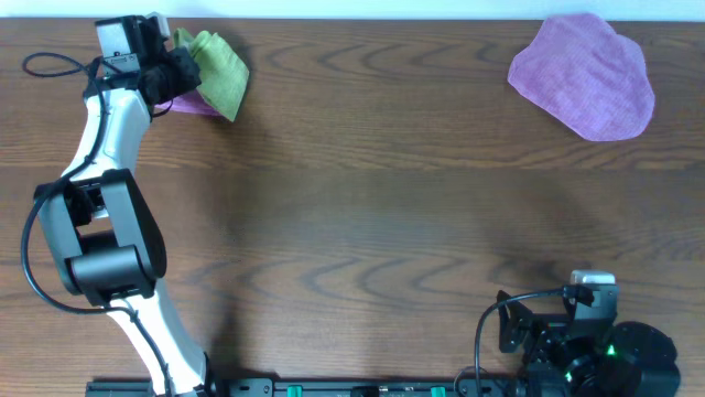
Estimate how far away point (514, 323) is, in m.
0.59
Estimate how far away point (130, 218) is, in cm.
50.3
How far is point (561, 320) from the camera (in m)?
0.59
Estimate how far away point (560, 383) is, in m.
0.69
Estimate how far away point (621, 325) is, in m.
0.50
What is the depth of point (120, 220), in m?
0.50
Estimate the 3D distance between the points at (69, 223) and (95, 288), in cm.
7.5
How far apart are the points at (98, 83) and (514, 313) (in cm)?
60.0
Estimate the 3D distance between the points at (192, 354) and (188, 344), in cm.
1.4
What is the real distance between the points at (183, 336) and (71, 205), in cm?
23.2
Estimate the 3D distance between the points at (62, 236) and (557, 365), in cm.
55.3
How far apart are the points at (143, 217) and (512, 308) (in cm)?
43.5
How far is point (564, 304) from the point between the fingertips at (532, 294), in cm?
4.9
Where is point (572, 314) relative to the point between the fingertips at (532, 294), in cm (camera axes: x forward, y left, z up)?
-0.9, -5.0, -2.5
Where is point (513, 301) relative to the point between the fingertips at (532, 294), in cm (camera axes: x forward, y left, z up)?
-5.8, 4.4, 0.3
